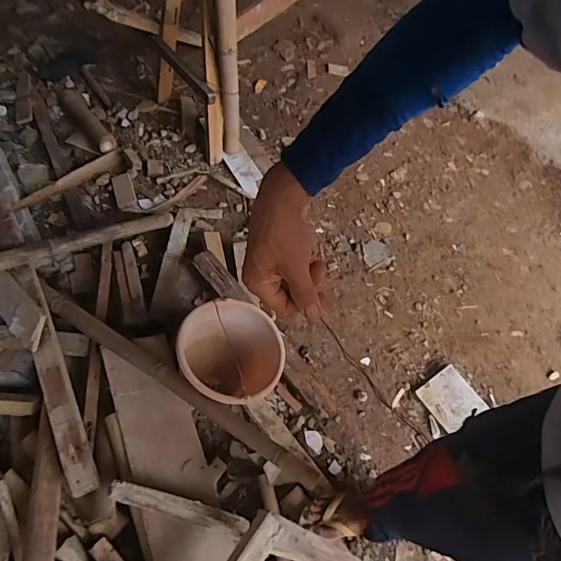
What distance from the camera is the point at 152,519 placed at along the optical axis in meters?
0.93

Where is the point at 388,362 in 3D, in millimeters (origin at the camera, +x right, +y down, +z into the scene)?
(329, 251, 1303)

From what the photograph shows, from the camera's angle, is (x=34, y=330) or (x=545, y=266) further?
(x=545, y=266)

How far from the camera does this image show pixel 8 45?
2.15 metres

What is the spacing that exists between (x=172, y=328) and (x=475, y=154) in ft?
4.54

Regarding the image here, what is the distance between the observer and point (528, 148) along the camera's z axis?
1.76 metres

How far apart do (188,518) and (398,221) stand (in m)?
1.18

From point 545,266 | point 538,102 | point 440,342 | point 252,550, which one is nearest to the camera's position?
point 252,550

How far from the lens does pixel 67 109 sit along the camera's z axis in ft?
5.92

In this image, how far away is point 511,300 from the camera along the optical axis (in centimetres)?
143.6

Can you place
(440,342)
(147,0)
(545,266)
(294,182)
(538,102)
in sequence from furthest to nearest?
(147,0) → (538,102) → (545,266) → (440,342) → (294,182)

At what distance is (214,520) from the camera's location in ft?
3.07

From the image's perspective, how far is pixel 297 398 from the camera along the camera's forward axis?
4.066ft

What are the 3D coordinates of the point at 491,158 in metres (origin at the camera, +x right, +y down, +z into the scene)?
(0.857, -0.494, 1.736)

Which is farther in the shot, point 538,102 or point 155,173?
point 538,102

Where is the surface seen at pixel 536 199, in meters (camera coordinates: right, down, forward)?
(0.973, -0.308, 1.625)

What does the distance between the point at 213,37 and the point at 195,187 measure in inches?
19.58

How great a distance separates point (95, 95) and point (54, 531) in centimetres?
165.4

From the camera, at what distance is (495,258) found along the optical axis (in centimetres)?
150.9

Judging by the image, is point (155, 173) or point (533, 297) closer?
point (533, 297)

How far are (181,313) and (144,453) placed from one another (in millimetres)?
436

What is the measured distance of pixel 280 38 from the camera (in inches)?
79.29

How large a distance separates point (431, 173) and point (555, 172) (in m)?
0.45
